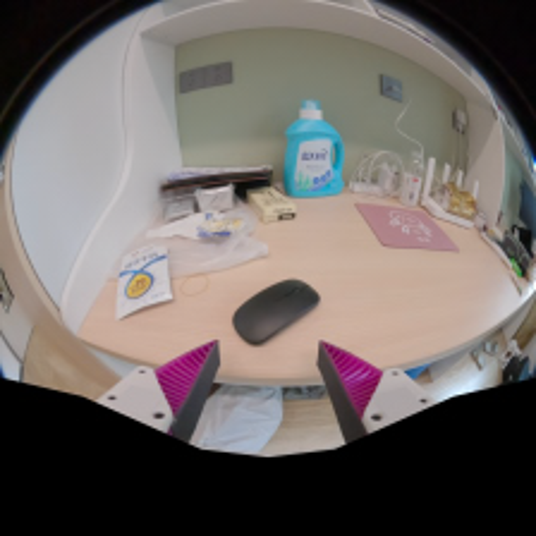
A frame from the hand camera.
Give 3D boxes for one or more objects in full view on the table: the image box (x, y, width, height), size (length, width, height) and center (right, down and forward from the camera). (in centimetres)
- black computer mouse: [232, 280, 89, 65], [10.4, 5.0, 2.1], [1.0, 5.0, 24.4] cm

